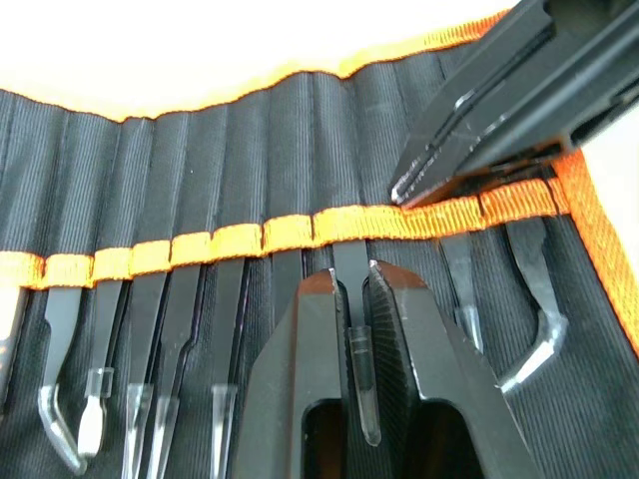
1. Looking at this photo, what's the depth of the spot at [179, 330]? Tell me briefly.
4.4 inches or so.
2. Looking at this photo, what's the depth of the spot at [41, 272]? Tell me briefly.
4.9 inches or so.
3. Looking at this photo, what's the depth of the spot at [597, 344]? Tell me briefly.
3.7 inches or so.
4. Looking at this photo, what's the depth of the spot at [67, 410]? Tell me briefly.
4.4 inches or so.
